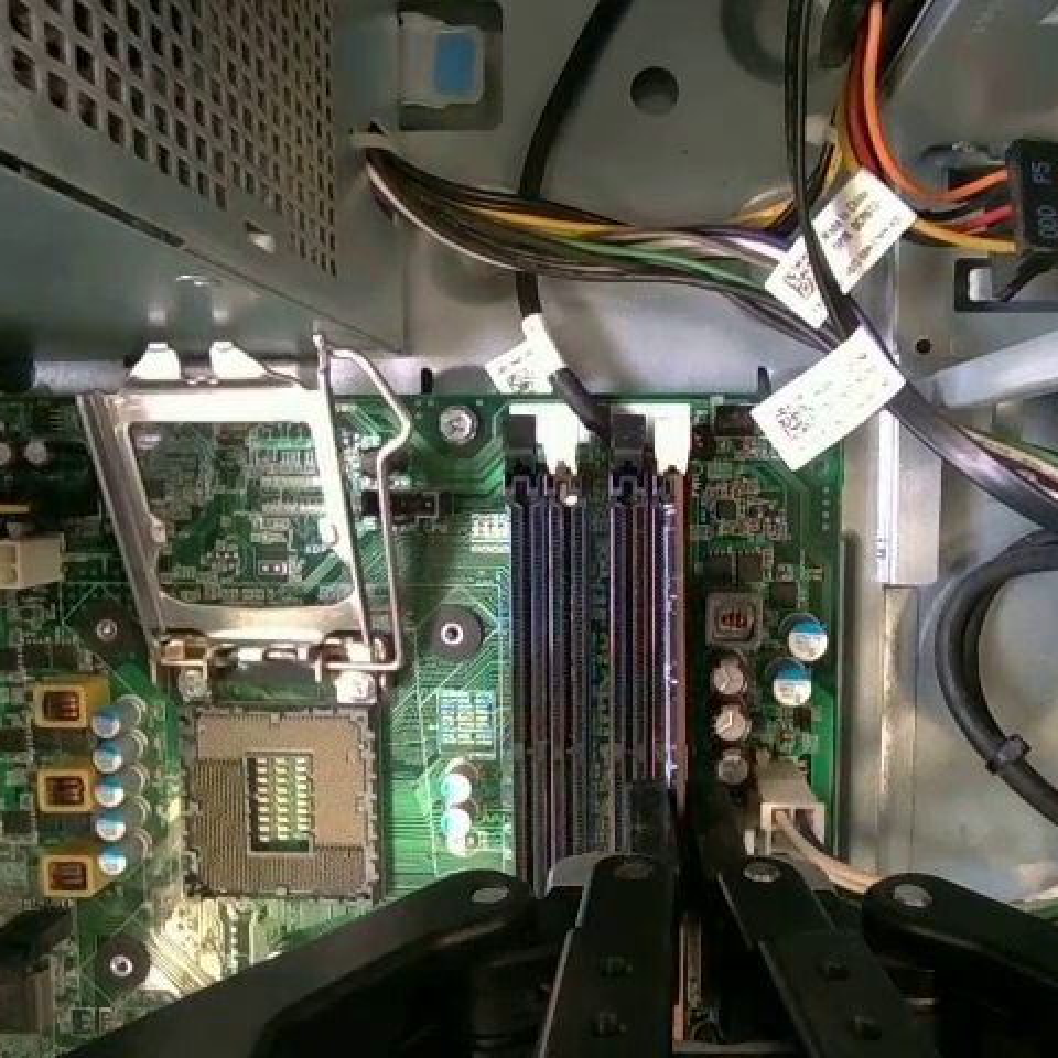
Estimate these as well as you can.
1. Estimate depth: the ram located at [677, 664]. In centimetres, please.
16.4 cm
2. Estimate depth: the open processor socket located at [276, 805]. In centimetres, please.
18.6 cm
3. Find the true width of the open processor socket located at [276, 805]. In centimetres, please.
4.0 cm
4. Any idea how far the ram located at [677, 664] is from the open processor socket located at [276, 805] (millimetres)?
94 mm
